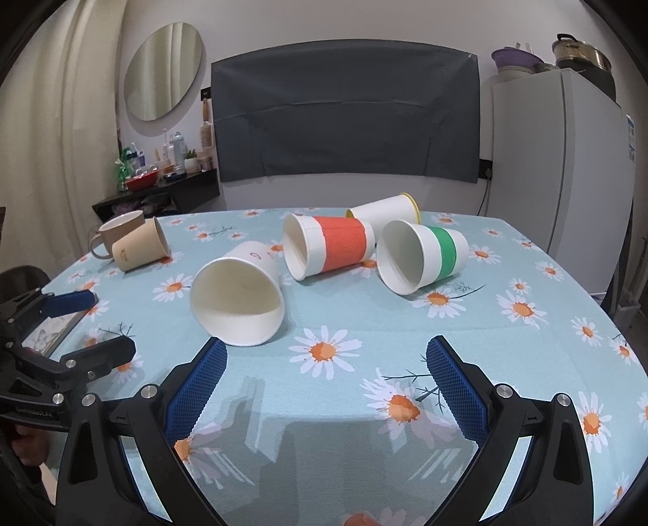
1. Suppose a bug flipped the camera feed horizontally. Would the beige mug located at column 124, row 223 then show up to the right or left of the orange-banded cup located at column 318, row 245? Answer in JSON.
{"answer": "right"}
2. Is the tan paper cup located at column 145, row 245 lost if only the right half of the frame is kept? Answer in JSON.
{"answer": "yes"}
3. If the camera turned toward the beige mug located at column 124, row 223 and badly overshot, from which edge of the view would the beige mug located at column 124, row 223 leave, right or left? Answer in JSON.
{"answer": "right"}
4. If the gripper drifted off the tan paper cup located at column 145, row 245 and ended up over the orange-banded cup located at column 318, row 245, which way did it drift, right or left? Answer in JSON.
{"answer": "right"}
